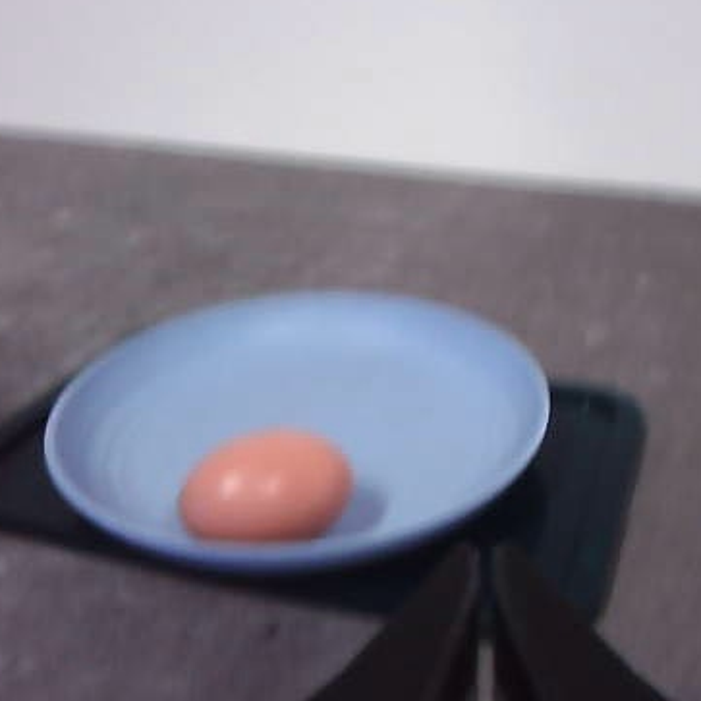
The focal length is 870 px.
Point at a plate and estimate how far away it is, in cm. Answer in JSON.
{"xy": [433, 400], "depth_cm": 39.7}
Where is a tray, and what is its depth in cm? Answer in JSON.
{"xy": [566, 506], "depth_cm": 34.5}
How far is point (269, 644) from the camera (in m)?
0.286
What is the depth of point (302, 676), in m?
0.274
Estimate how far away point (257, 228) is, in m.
0.622
